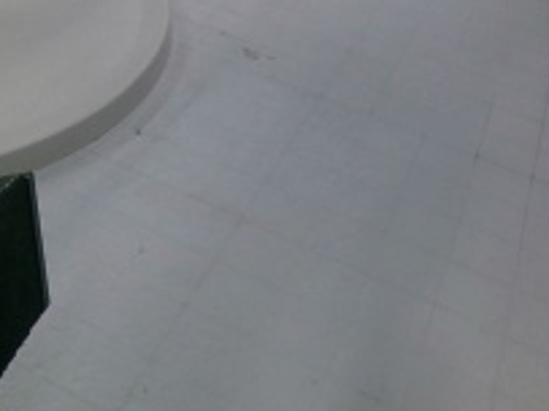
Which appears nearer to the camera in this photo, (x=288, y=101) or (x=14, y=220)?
(x=14, y=220)

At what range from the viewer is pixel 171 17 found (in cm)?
28.7

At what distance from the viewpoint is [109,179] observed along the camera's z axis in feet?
0.705

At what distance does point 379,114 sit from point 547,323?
10.8 centimetres

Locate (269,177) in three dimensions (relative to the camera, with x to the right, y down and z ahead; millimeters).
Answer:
(-2, -11, 226)

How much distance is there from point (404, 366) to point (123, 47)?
172 millimetres

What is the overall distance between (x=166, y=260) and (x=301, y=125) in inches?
3.44

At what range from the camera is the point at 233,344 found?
180mm

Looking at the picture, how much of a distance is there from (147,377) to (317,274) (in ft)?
0.211

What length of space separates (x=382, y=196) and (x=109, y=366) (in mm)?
116

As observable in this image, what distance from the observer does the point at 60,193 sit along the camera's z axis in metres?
0.208

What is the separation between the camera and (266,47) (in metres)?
0.281

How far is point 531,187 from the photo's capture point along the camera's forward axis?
0.239 m

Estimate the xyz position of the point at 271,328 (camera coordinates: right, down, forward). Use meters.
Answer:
(-0.001, 0.038, 0.185)

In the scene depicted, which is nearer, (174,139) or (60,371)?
(60,371)

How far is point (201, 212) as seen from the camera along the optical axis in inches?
8.30

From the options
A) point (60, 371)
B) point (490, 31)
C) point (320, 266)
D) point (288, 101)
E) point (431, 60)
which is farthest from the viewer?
point (490, 31)

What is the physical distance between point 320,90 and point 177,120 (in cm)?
6.8

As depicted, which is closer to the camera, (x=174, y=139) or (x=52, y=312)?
(x=52, y=312)

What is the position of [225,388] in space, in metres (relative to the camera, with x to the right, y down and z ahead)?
(-0.014, 0.052, 0.171)

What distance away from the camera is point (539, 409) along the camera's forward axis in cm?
17.9

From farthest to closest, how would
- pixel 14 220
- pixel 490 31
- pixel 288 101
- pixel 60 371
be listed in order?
pixel 490 31 → pixel 288 101 → pixel 60 371 → pixel 14 220

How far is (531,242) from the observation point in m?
0.221
